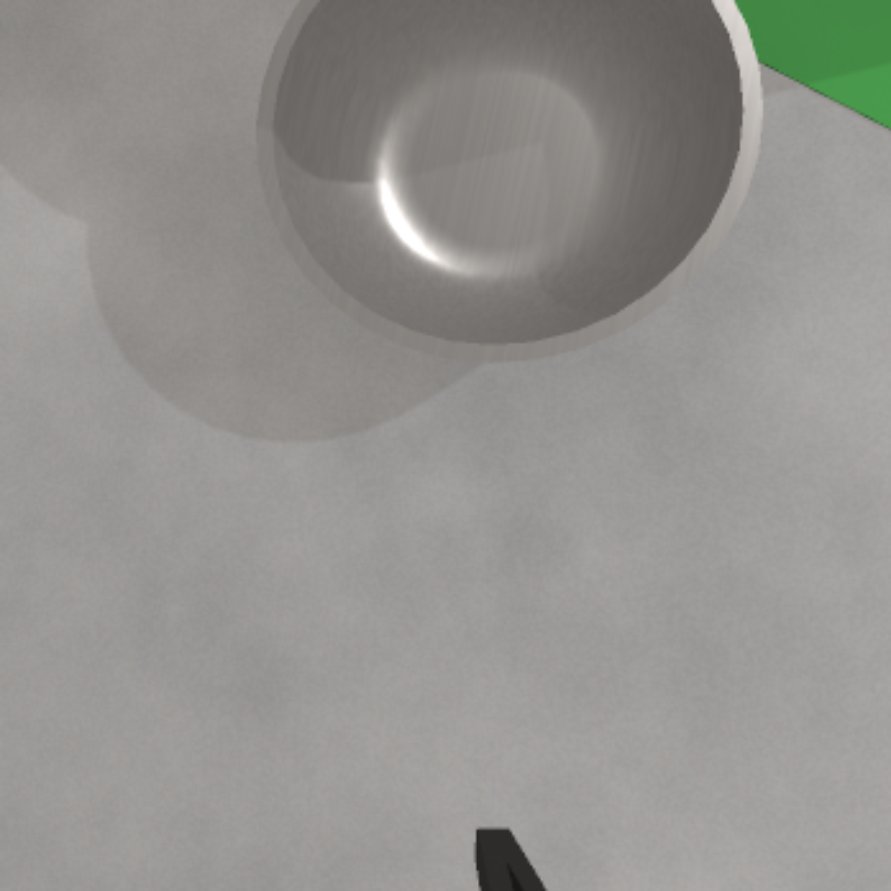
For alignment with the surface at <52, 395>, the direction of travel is left.
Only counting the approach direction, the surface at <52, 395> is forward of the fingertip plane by 10.9 cm.
